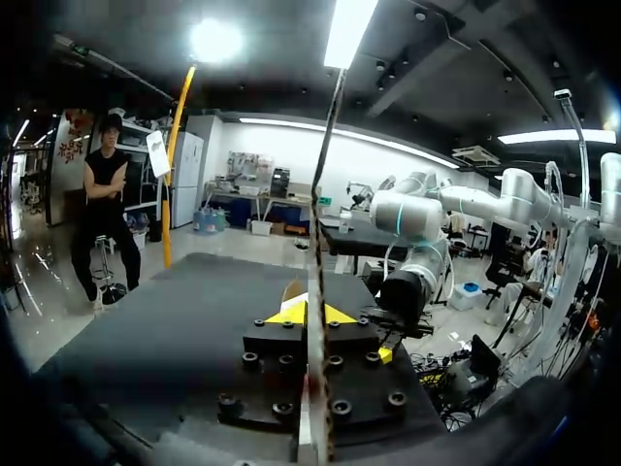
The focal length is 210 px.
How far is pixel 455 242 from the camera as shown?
1822 millimetres

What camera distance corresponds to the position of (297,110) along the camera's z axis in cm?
422.4

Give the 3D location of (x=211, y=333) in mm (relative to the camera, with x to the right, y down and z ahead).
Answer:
(-203, 211, 335)

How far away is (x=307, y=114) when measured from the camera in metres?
4.259

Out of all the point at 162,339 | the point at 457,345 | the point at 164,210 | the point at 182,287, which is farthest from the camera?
the point at 457,345

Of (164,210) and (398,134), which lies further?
(398,134)

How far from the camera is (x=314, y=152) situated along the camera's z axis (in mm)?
4707

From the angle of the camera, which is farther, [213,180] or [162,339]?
[213,180]

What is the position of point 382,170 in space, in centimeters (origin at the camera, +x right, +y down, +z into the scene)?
(179.5, -147.1, 487.0)

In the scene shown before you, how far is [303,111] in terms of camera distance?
4237mm

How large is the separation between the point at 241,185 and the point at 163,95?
2.895m

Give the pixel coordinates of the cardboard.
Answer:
(290,292)

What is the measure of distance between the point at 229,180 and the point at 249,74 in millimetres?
2516

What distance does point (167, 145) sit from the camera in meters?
2.785

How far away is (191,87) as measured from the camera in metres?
3.199

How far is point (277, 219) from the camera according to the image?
4513 mm

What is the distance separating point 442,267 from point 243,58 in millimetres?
3915

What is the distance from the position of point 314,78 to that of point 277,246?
3241 millimetres
